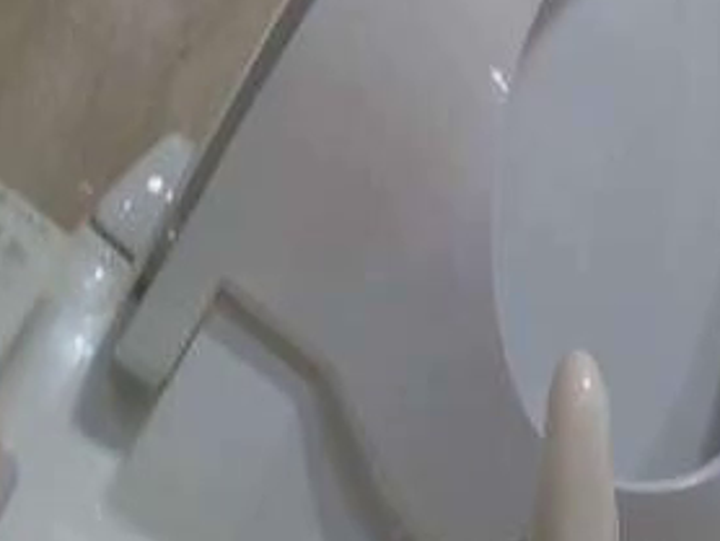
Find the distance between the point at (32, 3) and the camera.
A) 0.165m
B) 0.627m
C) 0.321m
B
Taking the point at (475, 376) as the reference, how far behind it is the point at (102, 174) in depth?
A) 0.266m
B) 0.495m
A
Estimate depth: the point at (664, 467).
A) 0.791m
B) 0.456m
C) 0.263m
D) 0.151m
B
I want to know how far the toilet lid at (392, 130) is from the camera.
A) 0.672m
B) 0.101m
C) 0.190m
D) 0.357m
D
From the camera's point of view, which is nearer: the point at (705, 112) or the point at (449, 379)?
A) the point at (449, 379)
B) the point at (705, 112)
A
